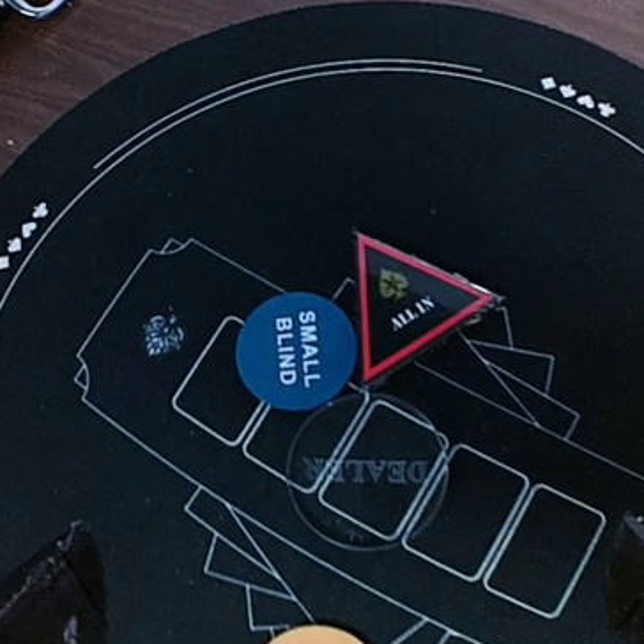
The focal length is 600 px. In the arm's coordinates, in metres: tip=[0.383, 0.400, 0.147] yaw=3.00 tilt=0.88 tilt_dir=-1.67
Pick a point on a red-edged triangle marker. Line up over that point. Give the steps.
Red-edged triangle marker: at (416, 305)
Spot straight below the gripper: (381, 546)
Error right in the picture ≈ 0.016 m
Error up in the picture ≈ 0.091 m
Picture right, in the arm's axes = (cos(yaw), sin(yaw)) = (cos(3.00), sin(3.00)) = (-0.990, 0.141)
Picture up, in the arm's axes = (-sin(yaw), cos(yaw)) = (-0.141, -0.990)
Move = error right * picture right + error up * picture up = 0.016 * (-0.990, 0.141) + 0.091 * (-0.141, -0.990) = (-0.029, -0.088) m
Target = tip + move = (0.383, 0.400) + (-0.029, -0.088) = (0.354, 0.312) m
Distance to move = sqrt((-0.029)^2 + (-0.088)^2) = 0.093 m
Lined up before the move (within 0.02 m)? 0.093 >= 0.02, so no
